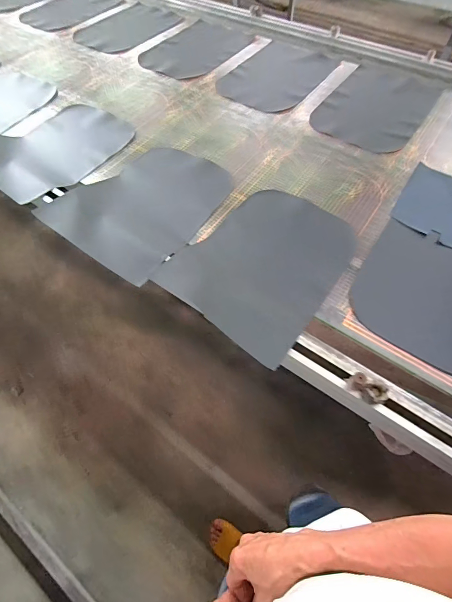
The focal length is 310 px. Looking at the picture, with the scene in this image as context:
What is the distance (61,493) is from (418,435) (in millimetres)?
1184

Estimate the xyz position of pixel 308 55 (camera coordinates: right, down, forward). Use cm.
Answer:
(31.8, -94.7, 118.6)

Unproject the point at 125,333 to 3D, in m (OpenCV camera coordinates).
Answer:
(-0.449, 0.143, 1.370)

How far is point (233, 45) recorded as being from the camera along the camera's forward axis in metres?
1.263

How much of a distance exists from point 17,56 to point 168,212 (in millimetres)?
1036

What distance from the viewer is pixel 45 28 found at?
1312 millimetres

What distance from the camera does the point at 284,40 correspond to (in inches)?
48.62

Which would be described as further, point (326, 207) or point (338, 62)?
point (338, 62)

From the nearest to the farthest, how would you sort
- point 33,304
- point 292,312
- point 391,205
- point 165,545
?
point 292,312
point 391,205
point 165,545
point 33,304

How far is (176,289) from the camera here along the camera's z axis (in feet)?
2.160

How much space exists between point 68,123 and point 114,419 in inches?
42.97

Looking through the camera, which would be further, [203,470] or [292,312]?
[203,470]

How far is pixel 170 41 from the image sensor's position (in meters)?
1.265

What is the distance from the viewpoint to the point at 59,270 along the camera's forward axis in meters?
1.468

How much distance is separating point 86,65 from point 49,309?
3.266ft

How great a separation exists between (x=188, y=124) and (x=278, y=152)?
0.313 meters

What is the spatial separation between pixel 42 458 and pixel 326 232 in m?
1.287

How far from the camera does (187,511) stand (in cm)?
107.8

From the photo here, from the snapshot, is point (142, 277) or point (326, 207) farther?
point (326, 207)

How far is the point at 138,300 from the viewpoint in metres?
1.396

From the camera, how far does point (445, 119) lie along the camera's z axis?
974 millimetres

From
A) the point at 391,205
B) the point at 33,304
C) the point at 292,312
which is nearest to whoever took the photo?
the point at 292,312

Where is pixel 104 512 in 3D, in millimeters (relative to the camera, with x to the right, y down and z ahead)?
(-427, 743, 1078)
